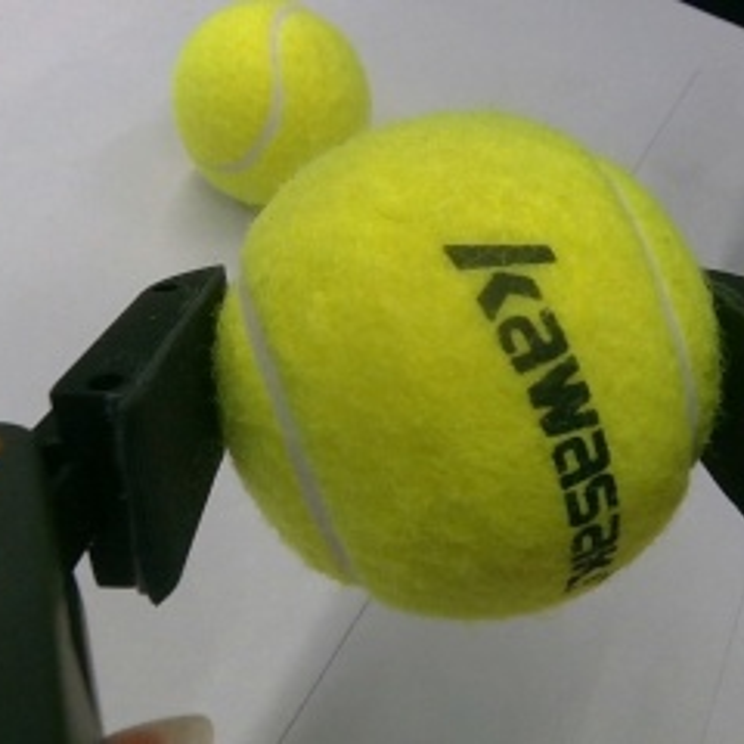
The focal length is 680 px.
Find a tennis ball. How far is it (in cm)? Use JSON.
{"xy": [469, 333], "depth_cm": 5.9}
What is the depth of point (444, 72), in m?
0.313
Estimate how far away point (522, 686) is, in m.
0.173
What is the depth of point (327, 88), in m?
0.209
